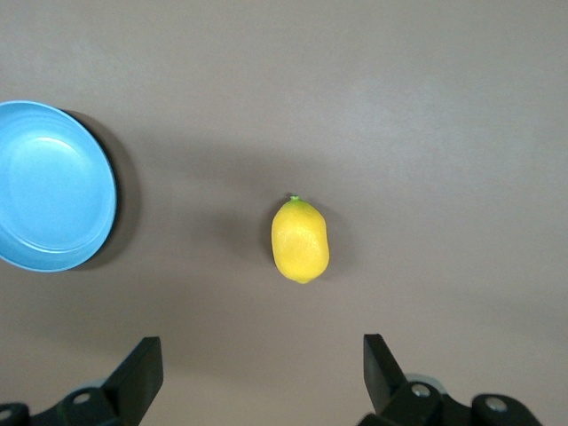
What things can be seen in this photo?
A yellow lemon, part of a blue plate, and two black gripper fingers are in view on a plain greyish surface.
Does the lemon @ (301,240) appear closer to the camera than the blue plate @ (49,185) in this picture? True or false?
True
What depth does the camera see the point at (494,145) at? Use centimeters. Write numbers in words.
Thirty-five centimetres
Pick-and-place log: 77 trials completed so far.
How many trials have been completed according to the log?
77 trials
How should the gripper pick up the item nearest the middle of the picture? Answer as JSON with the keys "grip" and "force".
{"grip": "close the fingers on both sides of its widest part", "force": "gentle but firm enough to stop it rolling"}
How far away from the viewer does the point at (133,131) sit? Use centimeters. Write numbers in words.
Thirty-nine centimetres
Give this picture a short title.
Lemon Beside a Blue Plate
